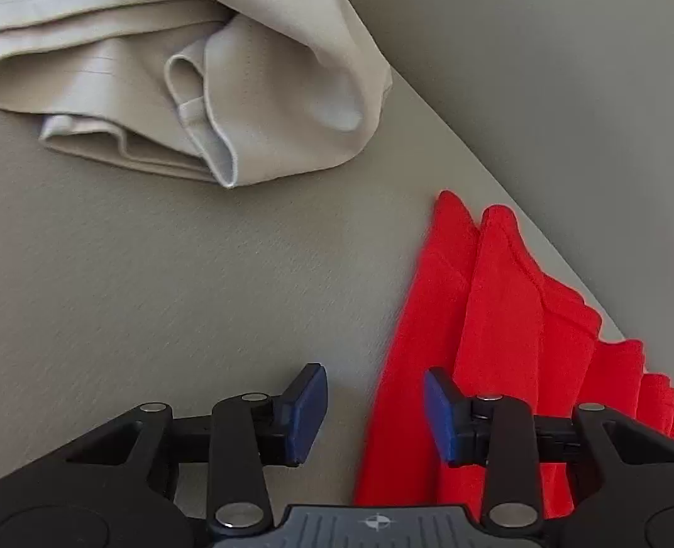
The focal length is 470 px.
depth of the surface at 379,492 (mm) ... 136
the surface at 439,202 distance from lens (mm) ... 235
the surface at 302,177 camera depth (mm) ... 179
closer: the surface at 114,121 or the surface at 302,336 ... surface at 114,121
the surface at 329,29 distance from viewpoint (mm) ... 148
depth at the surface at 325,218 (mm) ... 179
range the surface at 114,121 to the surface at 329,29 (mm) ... 79
